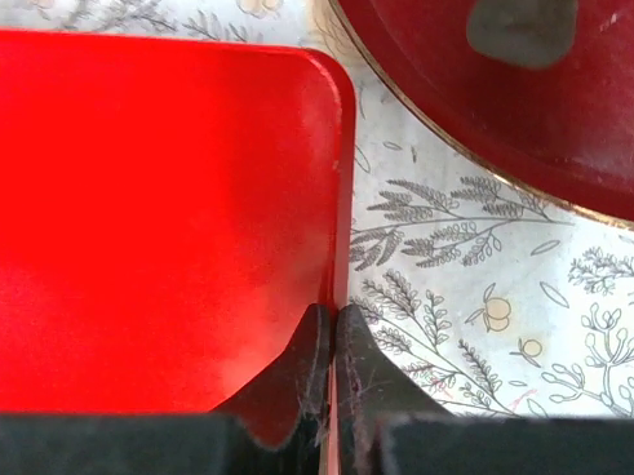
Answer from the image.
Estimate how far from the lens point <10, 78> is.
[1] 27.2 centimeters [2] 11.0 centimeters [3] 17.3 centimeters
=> 3
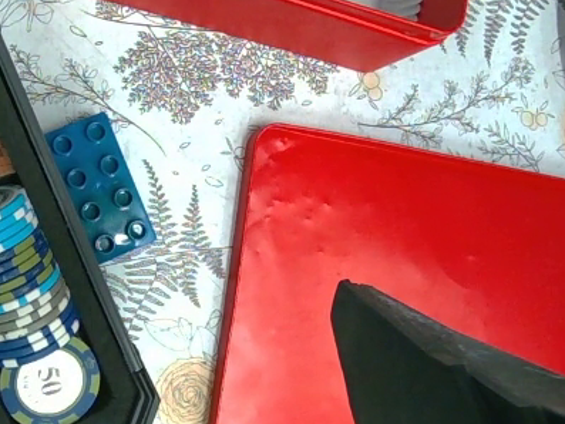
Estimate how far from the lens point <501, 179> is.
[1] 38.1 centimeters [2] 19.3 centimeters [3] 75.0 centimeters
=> 1
